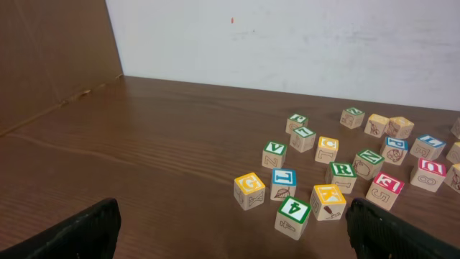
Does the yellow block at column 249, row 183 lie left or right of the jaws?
The yellow block at column 249, row 183? right.

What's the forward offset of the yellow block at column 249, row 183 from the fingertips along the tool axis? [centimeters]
The yellow block at column 249, row 183 is 16 cm ahead.

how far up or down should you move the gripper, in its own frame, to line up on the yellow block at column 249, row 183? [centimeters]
It's 12 cm down in the gripper's frame.

